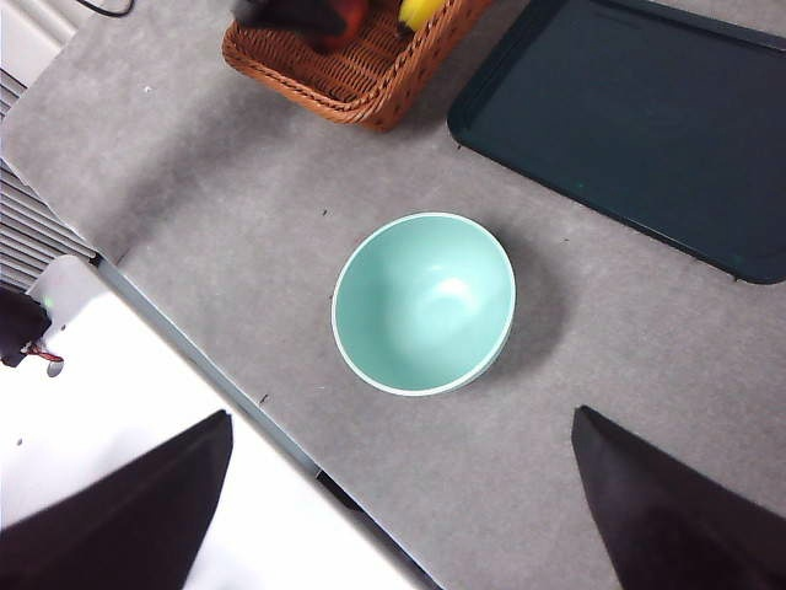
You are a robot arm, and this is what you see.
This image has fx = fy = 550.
**Question:** Left or right: which way does the black tray seen at [640, 107] travel to reach the teal bowl seen at [424, 298] in this shot?
**Answer:** Left

**Question:** relative to the teal bowl seen at [424, 298], is the black tray seen at [640, 107] down or up in the photo
**Answer:** Up

